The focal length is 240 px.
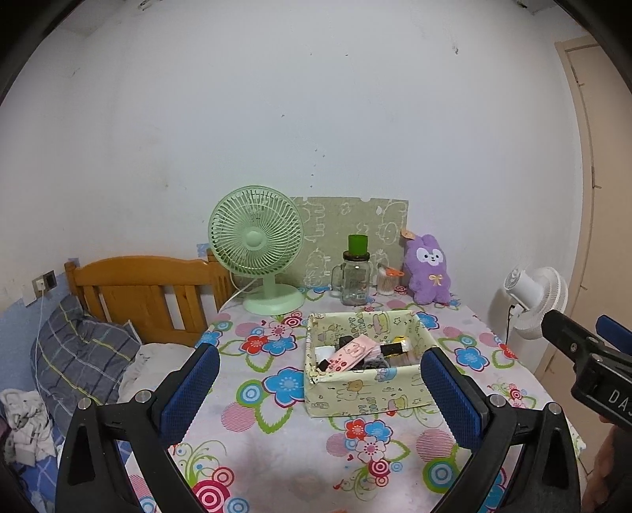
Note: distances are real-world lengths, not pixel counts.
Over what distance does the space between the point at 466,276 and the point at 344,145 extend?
2.043ft

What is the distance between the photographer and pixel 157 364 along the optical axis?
0.503 m

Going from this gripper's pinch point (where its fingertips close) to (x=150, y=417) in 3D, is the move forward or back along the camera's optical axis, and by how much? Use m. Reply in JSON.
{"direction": "back", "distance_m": 0.076}

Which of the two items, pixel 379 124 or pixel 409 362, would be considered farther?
pixel 379 124

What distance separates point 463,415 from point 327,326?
0.359 metres

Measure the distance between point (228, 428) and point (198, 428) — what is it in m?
0.049

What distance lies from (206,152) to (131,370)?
731mm

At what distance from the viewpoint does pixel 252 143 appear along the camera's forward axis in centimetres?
62.6

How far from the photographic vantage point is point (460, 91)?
54.4cm

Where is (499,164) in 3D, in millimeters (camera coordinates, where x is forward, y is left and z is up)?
(635, -658, 405)

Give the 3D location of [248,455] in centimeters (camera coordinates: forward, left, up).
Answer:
(24.5, 9.2, -23.7)

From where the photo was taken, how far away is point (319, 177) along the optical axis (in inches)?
26.35

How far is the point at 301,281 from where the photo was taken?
0.779 metres

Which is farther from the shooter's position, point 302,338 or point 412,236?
point 412,236

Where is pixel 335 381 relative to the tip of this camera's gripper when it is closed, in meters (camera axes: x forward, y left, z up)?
(0.145, -0.021, -0.094)

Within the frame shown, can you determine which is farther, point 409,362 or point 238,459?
point 409,362

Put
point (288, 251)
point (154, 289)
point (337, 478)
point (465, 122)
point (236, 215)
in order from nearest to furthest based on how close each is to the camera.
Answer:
point (337, 478) < point (236, 215) < point (288, 251) < point (465, 122) < point (154, 289)

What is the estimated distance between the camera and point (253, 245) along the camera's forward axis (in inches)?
19.55

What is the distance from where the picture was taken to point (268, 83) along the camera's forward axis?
1.818ft

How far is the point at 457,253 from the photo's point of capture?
75.1 centimetres

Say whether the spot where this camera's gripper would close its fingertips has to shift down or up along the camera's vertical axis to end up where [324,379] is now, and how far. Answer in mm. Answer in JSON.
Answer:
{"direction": "down", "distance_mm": 90}

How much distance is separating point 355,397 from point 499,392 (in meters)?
0.277

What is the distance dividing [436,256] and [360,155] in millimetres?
373

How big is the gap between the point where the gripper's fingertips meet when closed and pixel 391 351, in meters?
0.245

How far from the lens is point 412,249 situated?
2.253 feet

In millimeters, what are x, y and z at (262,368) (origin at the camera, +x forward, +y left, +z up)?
(417, 103, -171)

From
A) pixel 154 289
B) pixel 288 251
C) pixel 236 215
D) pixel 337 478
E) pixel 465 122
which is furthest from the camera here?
pixel 154 289
